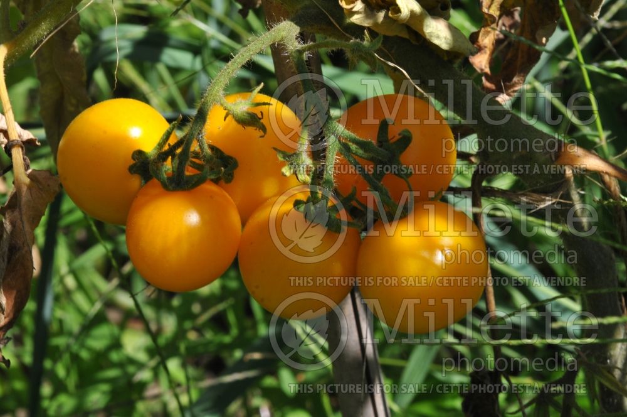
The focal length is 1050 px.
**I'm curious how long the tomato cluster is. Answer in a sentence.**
My estimate is 13.4 cm.

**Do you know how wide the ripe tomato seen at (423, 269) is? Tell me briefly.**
Just about 4.0 cm.

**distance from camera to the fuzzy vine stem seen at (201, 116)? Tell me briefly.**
About 30.7 cm.

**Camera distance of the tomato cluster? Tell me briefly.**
Somewhere near 31.9 cm.

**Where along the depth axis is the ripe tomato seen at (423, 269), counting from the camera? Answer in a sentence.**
I'd estimate 31.4 cm.

